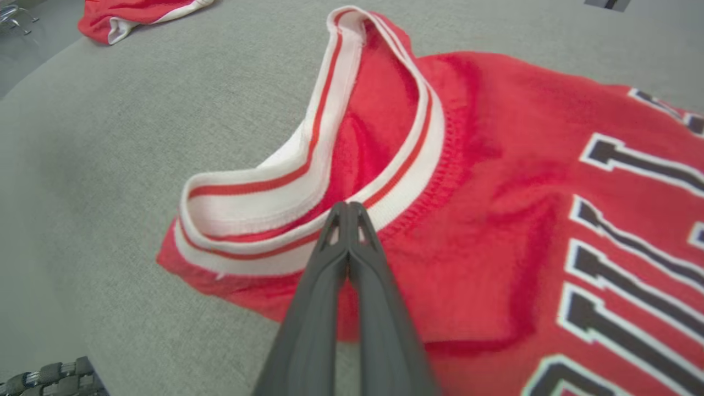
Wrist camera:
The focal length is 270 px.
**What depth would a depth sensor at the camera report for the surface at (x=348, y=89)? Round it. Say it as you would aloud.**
Fifteen centimetres.

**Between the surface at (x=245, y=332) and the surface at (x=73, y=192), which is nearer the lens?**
The surface at (x=245, y=332).

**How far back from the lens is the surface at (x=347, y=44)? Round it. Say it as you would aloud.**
Fifteen centimetres.

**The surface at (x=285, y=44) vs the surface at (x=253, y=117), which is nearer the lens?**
The surface at (x=253, y=117).

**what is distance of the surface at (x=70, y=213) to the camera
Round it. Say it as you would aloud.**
Nineteen centimetres.

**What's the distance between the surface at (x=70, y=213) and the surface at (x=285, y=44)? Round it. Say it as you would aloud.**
Twenty-two centimetres.

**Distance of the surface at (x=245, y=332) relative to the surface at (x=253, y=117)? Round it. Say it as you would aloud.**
Fourteen centimetres.

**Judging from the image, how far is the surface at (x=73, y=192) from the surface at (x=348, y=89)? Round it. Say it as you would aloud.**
Twenty-three centimetres.

